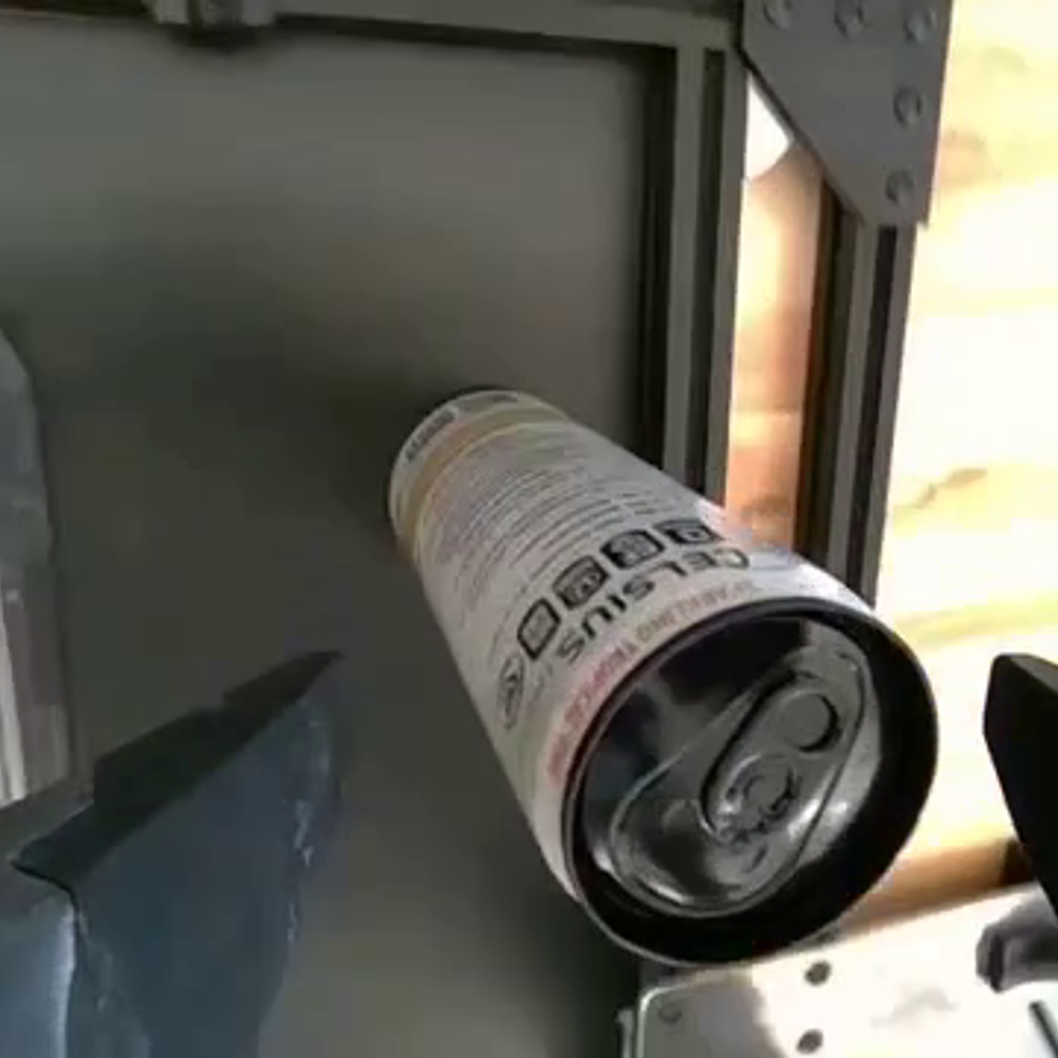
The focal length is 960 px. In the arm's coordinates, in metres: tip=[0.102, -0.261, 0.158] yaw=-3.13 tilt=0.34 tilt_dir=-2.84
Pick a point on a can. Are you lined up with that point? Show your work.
Can: at (697, 692)
Spot straight below the gripper: (638, 666)
Offset right in the picture ≈ 0.008 m
Offset up in the picture ≈ -0.004 m
Picture right, in the arm's axes = (cos(yaw), sin(yaw)) = (cos(-3.13), sin(-3.13)) = (-1.000, -0.012)
Picture up, in the arm's axes = (-sin(yaw), cos(yaw)) = (0.012, -1.000)
Move = offset right × picture right + offset up × picture up = 0.008 × (-1.000, -0.012) + (-0.004) × (0.012, -1.000) = (-0.008, 0.004) m
New position = tip + move = (0.102, -0.261) + (-0.008, 0.004) = (0.094, -0.257) m
Length of the move = √((-0.008)² + 0.004²) = 0.009 m
Lined up (within 0.02 m)? 0.009 < 0.02, so yes
